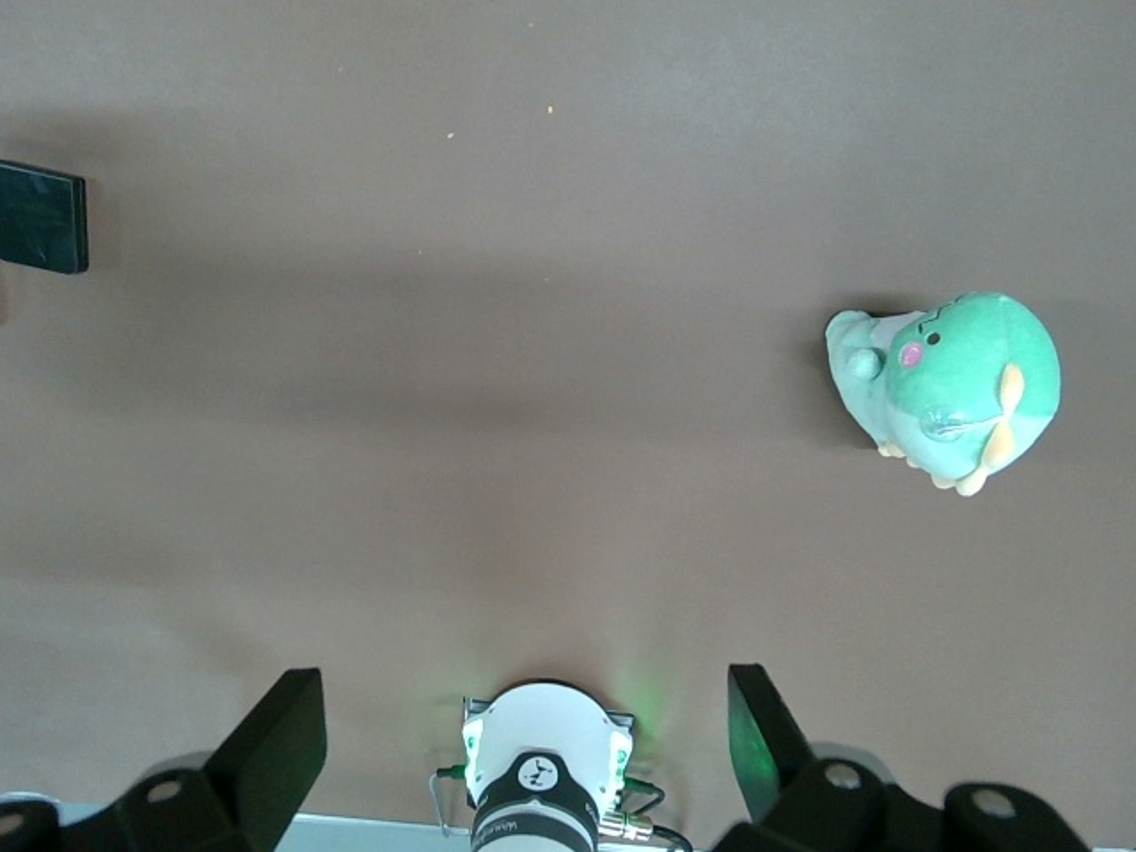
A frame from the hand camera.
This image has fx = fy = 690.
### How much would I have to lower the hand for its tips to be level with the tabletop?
Roughly 461 mm

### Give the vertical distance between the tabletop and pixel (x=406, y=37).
Roughly 0 mm

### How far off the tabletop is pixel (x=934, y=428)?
Roughly 162 mm

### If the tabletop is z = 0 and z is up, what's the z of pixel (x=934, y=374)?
Roughly 157 mm

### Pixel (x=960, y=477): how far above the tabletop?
Roughly 156 mm

